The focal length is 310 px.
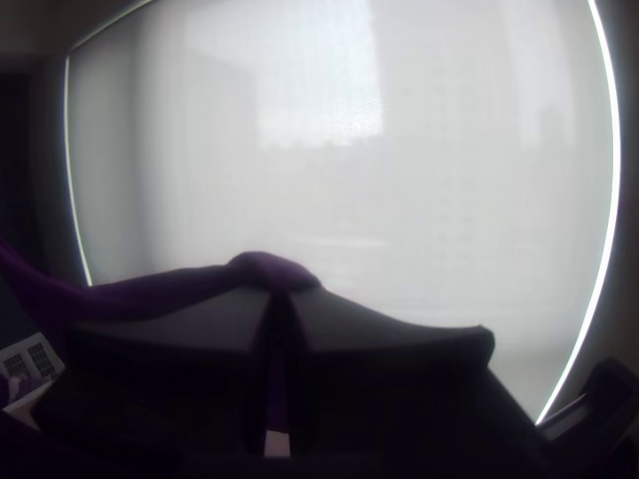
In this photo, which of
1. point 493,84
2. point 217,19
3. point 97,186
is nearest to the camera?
point 493,84

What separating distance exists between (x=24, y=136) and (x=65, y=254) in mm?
745

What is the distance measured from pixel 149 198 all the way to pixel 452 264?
0.873m

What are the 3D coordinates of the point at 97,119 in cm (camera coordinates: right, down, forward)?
(-79.9, -42.0, 82.4)

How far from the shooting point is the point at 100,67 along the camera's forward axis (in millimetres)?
757

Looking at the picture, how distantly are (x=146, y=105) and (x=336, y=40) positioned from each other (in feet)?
1.957

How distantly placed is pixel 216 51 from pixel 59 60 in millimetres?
975

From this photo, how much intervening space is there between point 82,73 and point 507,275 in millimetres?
1557

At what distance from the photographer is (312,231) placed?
28.41 inches

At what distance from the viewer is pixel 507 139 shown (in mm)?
541

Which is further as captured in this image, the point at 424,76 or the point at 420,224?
the point at 420,224

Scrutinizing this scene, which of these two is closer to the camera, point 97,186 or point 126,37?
point 126,37

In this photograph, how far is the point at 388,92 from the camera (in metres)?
0.584

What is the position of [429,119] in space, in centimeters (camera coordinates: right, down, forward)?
(24.0, -24.5, 57.9)

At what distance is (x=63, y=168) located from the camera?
0.957 meters

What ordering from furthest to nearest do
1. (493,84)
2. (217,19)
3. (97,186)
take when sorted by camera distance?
1. (97,186)
2. (217,19)
3. (493,84)

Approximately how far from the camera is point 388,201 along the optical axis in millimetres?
656

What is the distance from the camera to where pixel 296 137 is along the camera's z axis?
2.184 ft

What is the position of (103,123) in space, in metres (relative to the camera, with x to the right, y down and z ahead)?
(-0.758, -0.395, 0.821)

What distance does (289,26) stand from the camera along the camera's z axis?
1.922 ft

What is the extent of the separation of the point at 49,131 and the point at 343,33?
54.30 inches

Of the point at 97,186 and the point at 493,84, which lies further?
the point at 97,186

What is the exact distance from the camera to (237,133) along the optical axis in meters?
0.701
